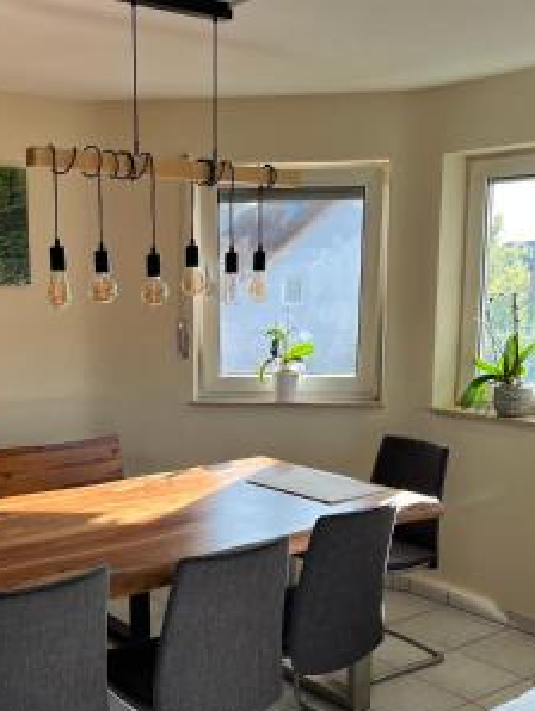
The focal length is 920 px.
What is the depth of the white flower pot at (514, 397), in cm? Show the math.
Edge pixels: (492, 399), (531, 399)
Physical size ≈ 16.3 cm
Size in pixels = 531 - 492 = 39 px
Distance = focal length · physical size / size in pixels = 920 · 16.3 / 39 = 384.5 cm
